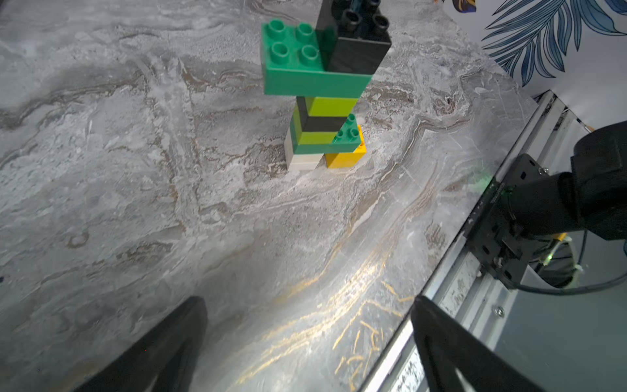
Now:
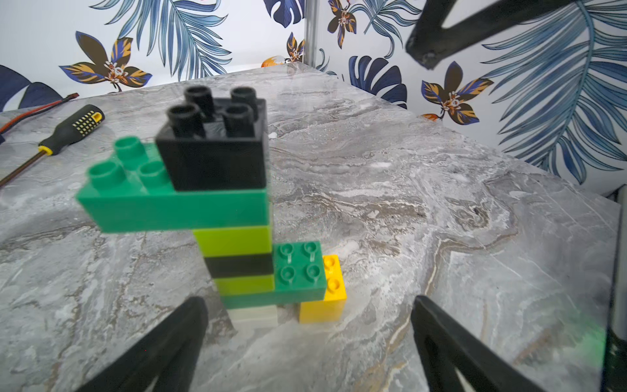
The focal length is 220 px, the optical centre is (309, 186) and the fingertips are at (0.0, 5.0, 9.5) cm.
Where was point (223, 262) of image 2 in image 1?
[315, 121]
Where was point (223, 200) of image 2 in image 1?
[344, 82]
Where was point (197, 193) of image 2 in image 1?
[335, 73]
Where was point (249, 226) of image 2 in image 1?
[347, 97]
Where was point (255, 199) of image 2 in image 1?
[363, 80]
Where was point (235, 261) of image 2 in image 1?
[322, 122]
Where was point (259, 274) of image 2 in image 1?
[330, 131]
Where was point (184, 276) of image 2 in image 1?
[239, 134]
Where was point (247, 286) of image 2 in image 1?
[316, 139]
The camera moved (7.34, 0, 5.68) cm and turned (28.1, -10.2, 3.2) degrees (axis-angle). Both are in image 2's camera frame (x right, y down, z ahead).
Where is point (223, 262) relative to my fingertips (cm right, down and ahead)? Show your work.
Match in image 1: (315, 121)
Lens distortion: small
Corrected for the turn = (315, 121) rotated by (-28.1, 10.2, -3.2) degrees = (354, 230)
Parallax in x = 354 - 223 = 131 px
Pixels from centre = 354 - 309 = 45 px
Depth = (focal length × move right - pixels from centre × move ahead) / parallax = (220 × 7.34 - 45 × 5.68) / 131 = (1614.8 - 255.6) / 131 = 1359.2 / 131 = 10.4 cm
Right of the camera ≈ -4.0 cm
Down from the camera ≈ 3.3 cm
From the fingertips = (right, down, depth) - fingertips = (-4.0, 3.3, 10.4) - (0.0, 5.0, 9.5) = (-4.0, -1.7, 0.9) cm
Is that point where the fingertips would close? maybe
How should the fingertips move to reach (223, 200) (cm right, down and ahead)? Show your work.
Match in image 1: (344, 82)
Lens distortion: small
Corrected for the turn = (344, 82) rotated by (-28.1, 10.2, -3.2) degrees = (378, 193)
Parallax in x = 378 - 223 = 155 px
Pixels from centre = 378 - 309 = 69 px
Depth = (focal length × move right - pixels from centre × move ahead) / parallax = (220 × 7.34 - 69 × 5.68) / 155 = (1614.8 - 391.92) / 155 = 1222.88 / 155 = 7.9 cm
Right of the camera = (x - centre x) × depth / focal length = (223 - 309) × 7.9 / 220 = -3.1 cm
Down from the camera = (y - centre y) × depth / focal length = (200 - 186) × 7.9 / 220 = 0.5 cm
From the fingertips = (right, down, depth) - fingertips = (-3.1, 0.5, 7.9) - (0.0, 5.0, 9.5) = (-3.1, -4.5, -1.6) cm
Is that point where the fingertips would close? no
